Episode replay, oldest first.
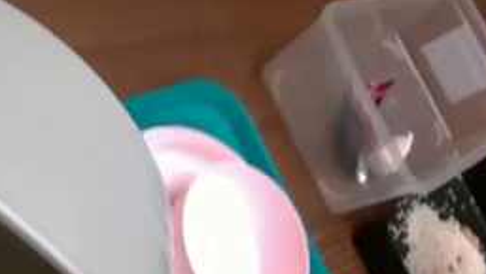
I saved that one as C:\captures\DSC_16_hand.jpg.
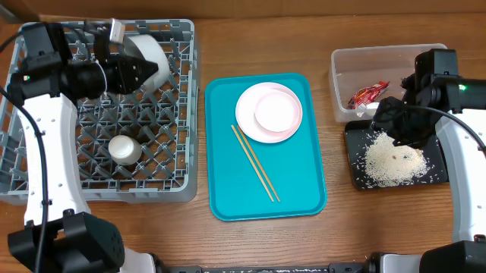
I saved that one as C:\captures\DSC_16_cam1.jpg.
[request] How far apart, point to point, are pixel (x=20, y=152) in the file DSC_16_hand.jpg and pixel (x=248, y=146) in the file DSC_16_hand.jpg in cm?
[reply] 48.0
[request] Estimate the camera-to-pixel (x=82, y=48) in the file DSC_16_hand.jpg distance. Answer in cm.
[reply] 48.1
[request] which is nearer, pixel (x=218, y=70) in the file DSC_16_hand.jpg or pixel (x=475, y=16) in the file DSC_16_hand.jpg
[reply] pixel (x=218, y=70) in the file DSC_16_hand.jpg
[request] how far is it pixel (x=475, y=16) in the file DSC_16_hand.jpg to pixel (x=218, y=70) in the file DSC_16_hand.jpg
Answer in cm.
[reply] 37.4
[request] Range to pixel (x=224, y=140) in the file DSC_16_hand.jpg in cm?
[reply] 54.1
